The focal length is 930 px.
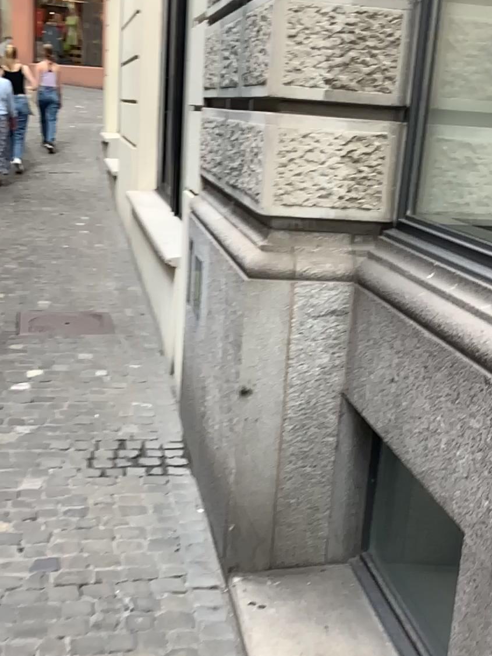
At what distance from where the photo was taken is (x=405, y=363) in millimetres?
2242

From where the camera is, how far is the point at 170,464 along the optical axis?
12.9ft

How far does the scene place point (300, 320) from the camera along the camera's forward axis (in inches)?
107

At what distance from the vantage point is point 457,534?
2.34m

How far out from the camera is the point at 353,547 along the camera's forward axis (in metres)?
2.96

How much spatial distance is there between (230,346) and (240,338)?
19 cm

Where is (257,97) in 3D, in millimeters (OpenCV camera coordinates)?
(33, -642, 2654)

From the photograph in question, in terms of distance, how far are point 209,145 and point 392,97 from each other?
4.02 feet

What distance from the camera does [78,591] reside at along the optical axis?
2.80 metres

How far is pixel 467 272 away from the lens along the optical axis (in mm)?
2051

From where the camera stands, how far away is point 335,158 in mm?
2654

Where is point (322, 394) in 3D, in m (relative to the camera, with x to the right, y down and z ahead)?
(0.23, 0.20, 2.78)

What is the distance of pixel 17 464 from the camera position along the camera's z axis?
3800 mm

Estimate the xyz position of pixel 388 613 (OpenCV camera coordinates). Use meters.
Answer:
(0.39, 0.79, 2.52)
